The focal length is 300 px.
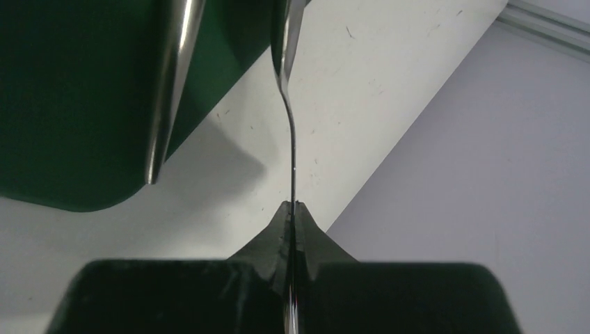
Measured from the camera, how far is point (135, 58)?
0.234ft

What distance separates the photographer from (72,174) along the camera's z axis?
77mm

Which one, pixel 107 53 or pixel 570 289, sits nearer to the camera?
pixel 107 53

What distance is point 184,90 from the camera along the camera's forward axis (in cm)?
8.8

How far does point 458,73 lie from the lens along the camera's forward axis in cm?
47.3

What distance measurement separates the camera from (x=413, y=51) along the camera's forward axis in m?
0.237

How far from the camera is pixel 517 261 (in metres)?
0.383

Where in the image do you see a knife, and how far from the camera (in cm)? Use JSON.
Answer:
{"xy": [170, 83], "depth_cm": 8.0}

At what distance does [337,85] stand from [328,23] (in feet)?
0.153

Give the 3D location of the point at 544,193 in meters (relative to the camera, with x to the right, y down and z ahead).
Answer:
(0.334, 0.033, 0.399)

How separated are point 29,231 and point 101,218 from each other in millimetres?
18

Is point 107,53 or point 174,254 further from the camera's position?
point 174,254

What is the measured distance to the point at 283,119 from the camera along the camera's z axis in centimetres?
14.5

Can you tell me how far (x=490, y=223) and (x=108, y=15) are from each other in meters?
0.467

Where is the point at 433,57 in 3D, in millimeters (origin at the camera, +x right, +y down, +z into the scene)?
(138, -112, 298)

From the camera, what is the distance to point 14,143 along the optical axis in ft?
0.206

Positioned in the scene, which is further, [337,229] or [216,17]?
[337,229]

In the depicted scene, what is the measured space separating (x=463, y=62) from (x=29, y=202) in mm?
553
